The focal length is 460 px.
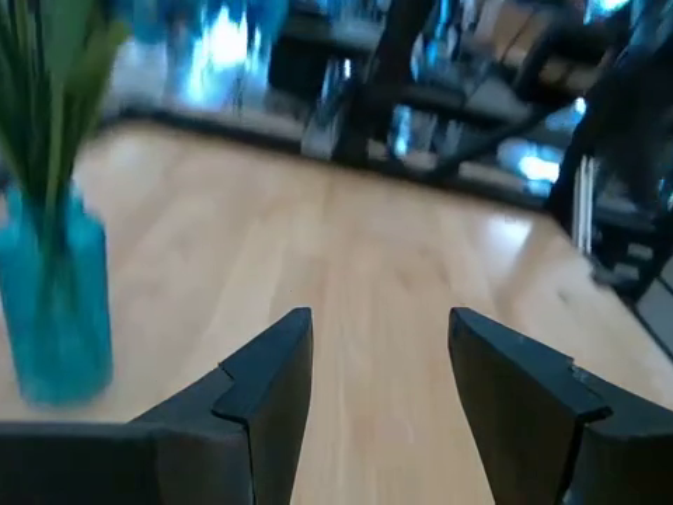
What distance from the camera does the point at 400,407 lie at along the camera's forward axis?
35.0 centimetres

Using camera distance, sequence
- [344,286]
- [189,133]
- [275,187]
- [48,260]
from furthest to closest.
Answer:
[189,133]
[275,187]
[344,286]
[48,260]

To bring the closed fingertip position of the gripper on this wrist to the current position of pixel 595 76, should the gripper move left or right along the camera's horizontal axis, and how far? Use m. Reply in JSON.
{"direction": "right", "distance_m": 0.142}

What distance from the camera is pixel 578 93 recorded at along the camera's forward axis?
0.904 ft

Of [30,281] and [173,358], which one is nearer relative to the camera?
[30,281]

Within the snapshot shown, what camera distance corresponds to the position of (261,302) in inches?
16.49

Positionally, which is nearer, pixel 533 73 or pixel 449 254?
pixel 533 73

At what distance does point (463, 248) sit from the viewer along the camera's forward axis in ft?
1.98

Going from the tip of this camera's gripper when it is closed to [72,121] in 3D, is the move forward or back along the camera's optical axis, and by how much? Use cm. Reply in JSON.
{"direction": "forward", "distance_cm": 11.1}

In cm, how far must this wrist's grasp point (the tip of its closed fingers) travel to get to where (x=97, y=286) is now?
22.4

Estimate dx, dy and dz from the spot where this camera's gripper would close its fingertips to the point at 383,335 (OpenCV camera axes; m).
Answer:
(0.032, 0.056, 0.308)

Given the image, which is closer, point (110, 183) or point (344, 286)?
point (344, 286)

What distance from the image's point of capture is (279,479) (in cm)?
7.4

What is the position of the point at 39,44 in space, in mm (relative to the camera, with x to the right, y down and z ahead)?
(-130, -91, 199)

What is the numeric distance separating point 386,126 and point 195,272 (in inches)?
16.65

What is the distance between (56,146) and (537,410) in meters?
0.24

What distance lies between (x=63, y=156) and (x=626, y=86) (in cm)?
30.7

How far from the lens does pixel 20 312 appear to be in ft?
0.83

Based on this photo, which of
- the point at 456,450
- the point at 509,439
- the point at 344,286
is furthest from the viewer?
the point at 344,286

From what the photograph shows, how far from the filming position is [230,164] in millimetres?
674

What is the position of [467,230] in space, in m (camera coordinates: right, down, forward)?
(0.190, -0.031, 0.656)

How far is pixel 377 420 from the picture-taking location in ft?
1.10

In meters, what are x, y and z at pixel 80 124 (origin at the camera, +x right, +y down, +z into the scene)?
(-0.127, -0.064, 0.225)

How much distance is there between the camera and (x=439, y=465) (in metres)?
0.31

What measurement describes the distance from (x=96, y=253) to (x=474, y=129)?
103.0 cm

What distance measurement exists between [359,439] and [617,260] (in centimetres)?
72.6

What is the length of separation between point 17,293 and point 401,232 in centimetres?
44.5
